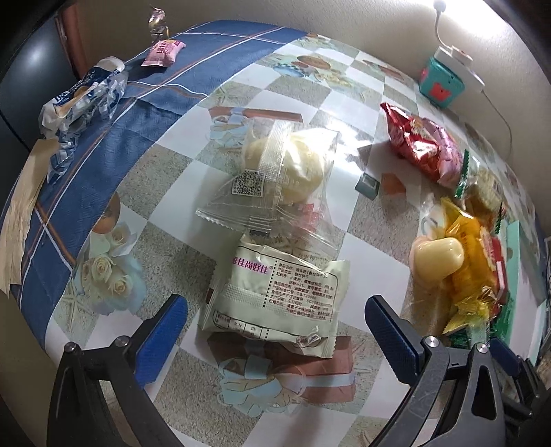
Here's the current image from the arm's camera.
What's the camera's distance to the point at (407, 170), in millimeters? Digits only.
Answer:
179
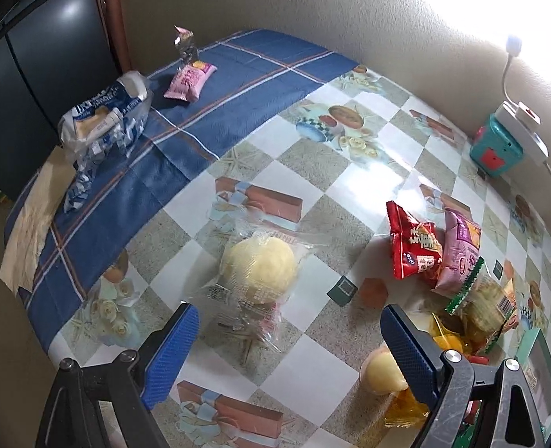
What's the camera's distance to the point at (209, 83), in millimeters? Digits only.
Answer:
322
